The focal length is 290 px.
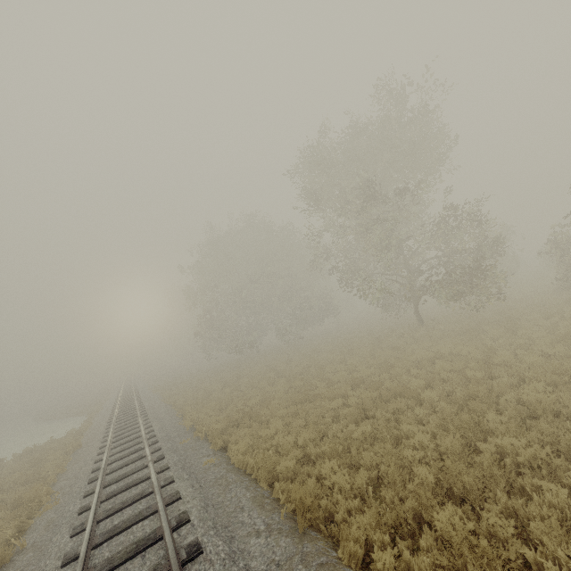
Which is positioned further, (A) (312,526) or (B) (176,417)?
(B) (176,417)

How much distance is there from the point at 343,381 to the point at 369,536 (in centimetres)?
894

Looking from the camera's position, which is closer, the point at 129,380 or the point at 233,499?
the point at 233,499

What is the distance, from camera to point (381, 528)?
4.96 meters

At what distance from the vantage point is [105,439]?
15758 mm

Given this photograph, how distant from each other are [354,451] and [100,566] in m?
5.87

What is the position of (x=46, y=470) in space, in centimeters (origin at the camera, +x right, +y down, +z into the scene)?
(-1183, 917, 1415)

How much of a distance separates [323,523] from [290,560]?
1.40m

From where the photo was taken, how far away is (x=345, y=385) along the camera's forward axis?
40.3 ft

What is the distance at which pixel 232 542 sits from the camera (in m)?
5.42

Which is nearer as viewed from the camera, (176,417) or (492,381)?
(492,381)

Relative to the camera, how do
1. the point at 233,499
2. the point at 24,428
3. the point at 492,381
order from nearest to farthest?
the point at 233,499, the point at 492,381, the point at 24,428

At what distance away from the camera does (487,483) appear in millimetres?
5074

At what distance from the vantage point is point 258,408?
46.5ft

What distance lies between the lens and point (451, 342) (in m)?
15.0

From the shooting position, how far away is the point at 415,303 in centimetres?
2142

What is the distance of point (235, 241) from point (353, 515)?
101ft

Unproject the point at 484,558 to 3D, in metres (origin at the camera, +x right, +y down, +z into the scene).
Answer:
(2.61, 3.58, 3.73)

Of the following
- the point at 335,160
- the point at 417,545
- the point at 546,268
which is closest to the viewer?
the point at 417,545
